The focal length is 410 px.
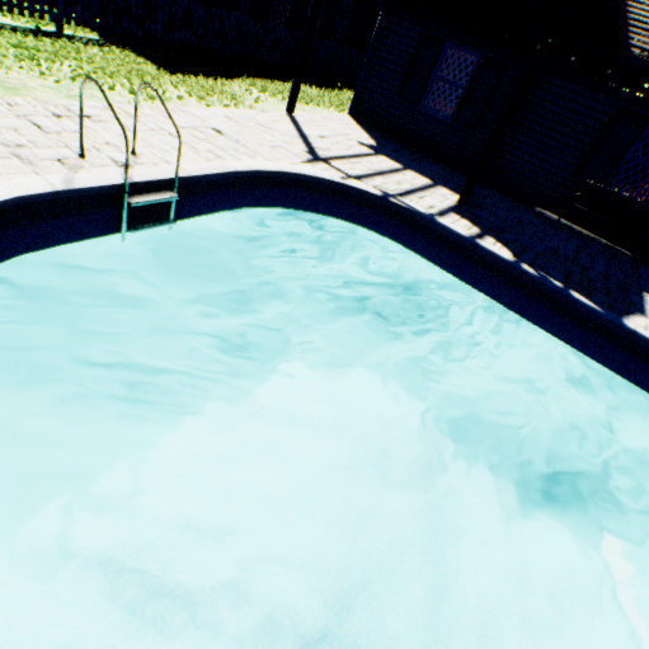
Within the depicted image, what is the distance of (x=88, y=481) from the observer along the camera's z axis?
4.48 m

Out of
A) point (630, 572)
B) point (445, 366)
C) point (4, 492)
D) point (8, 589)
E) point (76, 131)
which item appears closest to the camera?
point (8, 589)

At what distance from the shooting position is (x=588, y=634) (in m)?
5.11

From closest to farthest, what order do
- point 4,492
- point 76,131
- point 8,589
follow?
point 8,589
point 4,492
point 76,131

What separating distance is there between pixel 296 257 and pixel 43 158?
4.34m

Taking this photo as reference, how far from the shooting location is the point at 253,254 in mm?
7359

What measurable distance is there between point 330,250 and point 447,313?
8.08 feet

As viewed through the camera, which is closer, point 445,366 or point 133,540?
point 133,540

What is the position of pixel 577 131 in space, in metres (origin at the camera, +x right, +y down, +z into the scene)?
(5.86, -4.50, 9.33)

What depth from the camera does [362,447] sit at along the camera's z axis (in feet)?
19.8

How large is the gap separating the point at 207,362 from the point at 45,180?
3241mm

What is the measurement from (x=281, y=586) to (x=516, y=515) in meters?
3.61

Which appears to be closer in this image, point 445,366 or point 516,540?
point 516,540

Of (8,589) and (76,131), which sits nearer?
(8,589)

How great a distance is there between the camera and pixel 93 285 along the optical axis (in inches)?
199

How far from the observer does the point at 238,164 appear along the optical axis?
598 cm

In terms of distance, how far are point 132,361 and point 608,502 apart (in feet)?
24.6

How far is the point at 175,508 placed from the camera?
15.0 feet

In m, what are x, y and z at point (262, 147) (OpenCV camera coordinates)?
(-1.12, -3.17, 7.06)

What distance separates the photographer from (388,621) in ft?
14.7

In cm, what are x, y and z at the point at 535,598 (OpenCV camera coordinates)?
(256, 331, 521)

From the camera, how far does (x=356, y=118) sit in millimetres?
11961

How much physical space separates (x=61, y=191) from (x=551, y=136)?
10.4m
